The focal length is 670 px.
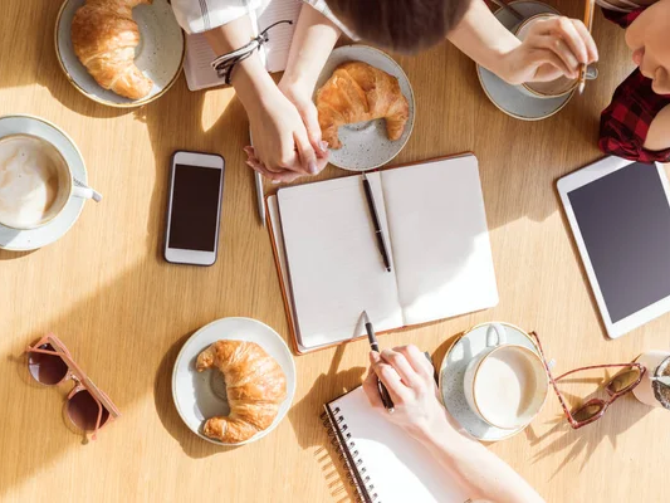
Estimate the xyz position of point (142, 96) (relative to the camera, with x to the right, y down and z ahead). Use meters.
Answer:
(-0.31, -0.25, 1.06)

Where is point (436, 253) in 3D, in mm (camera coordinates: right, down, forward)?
(184, 3, 1208)

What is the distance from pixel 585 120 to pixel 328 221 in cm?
53

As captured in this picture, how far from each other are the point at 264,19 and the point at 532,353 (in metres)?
0.73

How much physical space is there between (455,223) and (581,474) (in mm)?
549

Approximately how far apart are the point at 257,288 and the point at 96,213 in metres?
0.29

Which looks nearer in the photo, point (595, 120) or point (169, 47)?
point (169, 47)

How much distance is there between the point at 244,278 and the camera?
114 cm

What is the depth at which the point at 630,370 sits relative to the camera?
128 centimetres

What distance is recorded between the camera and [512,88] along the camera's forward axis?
122 cm

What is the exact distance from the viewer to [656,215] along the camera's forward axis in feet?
4.25

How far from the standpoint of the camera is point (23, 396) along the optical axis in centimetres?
107

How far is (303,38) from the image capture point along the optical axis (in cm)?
108

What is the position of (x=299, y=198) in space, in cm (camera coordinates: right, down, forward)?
(-6, -9, 115)

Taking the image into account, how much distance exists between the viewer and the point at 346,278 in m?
1.17

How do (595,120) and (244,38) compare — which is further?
(595,120)

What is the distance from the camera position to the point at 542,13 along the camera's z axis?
119cm

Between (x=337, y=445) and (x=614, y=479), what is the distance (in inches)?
22.2

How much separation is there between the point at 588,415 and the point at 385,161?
2.05 ft

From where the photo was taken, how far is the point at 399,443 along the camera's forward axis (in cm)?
120
